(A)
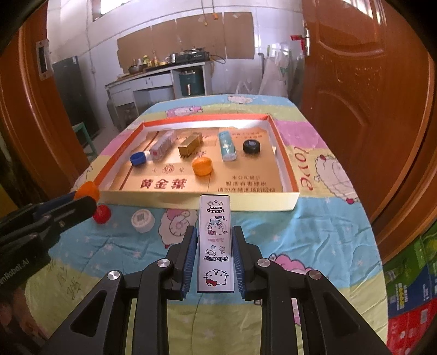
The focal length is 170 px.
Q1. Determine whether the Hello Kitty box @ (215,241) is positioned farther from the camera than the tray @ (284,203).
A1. no

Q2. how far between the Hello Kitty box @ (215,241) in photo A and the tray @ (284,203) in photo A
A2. 10.6 centimeters

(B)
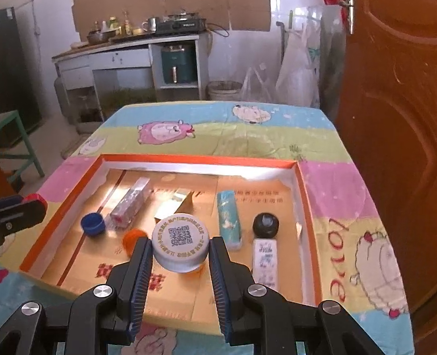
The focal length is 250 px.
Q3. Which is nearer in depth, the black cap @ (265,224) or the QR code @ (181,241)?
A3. the QR code

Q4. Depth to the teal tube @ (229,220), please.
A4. 26.6 centimeters

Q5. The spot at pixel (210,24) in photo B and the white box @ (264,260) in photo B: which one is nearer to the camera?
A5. the white box @ (264,260) in photo B

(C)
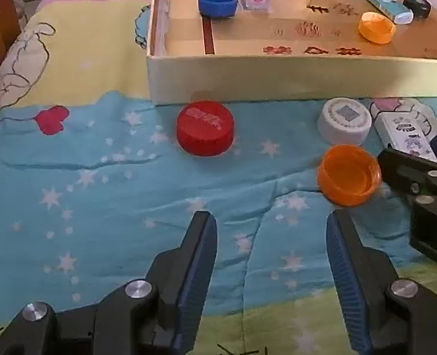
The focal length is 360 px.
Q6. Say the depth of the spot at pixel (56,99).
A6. 19.5 centimeters

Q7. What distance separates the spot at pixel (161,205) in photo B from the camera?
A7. 30.7 centimeters

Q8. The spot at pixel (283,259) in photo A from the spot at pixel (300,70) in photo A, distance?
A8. 166.0 centimeters

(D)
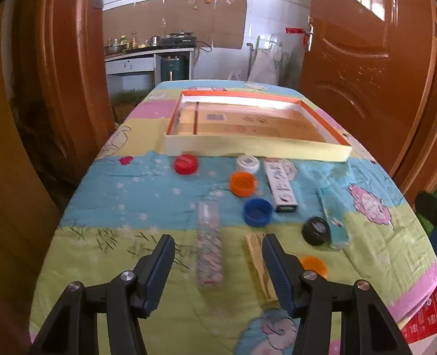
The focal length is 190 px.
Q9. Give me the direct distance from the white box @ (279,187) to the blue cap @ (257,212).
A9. 4.5 centimeters

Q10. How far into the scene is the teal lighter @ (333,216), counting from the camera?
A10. 18.2 centimeters

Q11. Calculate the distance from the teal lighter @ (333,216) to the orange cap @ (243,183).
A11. 11.1 centimeters

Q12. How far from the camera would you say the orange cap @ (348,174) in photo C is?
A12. 16.7 centimeters

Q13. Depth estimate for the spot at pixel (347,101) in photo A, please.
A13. 43.8 centimeters

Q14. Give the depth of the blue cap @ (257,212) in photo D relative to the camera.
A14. 19.0 centimeters

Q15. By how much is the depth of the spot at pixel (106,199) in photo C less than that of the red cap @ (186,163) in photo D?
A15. 7.1 centimeters

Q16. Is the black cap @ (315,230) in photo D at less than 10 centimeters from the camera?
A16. no

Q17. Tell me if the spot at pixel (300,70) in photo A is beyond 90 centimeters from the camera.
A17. yes

